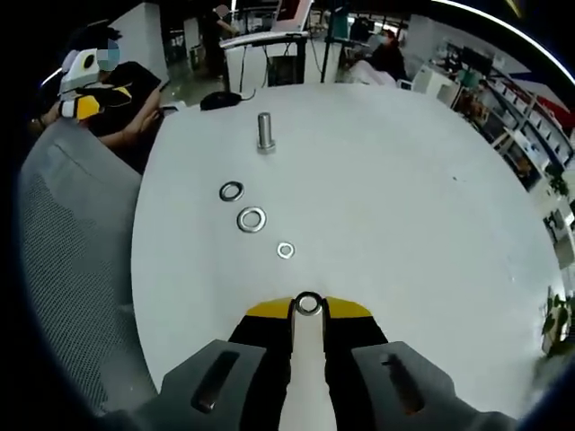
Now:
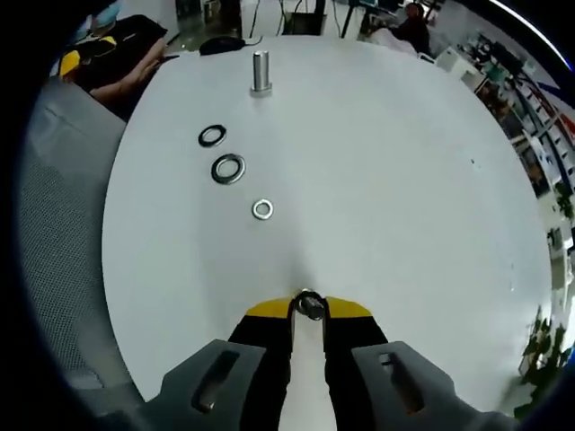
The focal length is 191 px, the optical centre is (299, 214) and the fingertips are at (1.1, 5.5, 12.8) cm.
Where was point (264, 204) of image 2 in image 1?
[286, 246]
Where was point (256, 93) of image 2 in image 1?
[262, 150]
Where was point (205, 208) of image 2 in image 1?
[235, 254]
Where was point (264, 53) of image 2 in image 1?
[267, 115]
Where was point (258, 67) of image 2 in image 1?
[262, 128]
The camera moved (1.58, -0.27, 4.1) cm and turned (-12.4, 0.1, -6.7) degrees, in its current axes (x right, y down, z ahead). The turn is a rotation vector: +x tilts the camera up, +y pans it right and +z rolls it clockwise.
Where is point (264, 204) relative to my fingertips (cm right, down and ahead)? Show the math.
In image 1: (286, 246)
Lens distortion: small
Without the rotation = (286, 246) rotated by (12.4, -0.1, 6.7) degrees = (285, 203)
Shift in x = 285 − 264 = 21 px
Pixels from centre = 285 − 299 = -14 px
Depth = (focal length × move right − pixels from centre × move ahead) / shift = (191 × 1.58 − (-14) × 4.1) / 21 = (301.78 − (-57.4)) / 21 = 359.18 / 21 = 17.1 cm
Right of the camera = (x − centre x) × depth / focal length = (264 − 299) × 17.1 / 191 = -3.1 cm
Down from the camera = (y − centre y) × depth / focal length = (204 − 214) × 17.1 / 191 = -0.9 cm
Offset = (right, down, depth) − fingertips = (-3.1, -0.9, 17.1) − (1.1, 5.5, 12.8) = (-4.2, -6.4, 4.3) cm
Would the fingertips close on that exact spot? no
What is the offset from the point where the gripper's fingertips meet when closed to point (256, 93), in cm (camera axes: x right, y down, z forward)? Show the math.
In image 1: (262, 150)
Lens distortion: too large to triangulate
Estimated depth ≈ 22.3 cm
Right of the camera ≈ -6.1 cm
Down from the camera ≈ -17.0 cm
Offset = (right, down, depth) − fingertips = (-6.1, -17.0, 22.3) − (1.1, 5.5, 12.8) = (-7.2, -22.5, 9.5) cm
Would the fingertips close on that exact spot? no
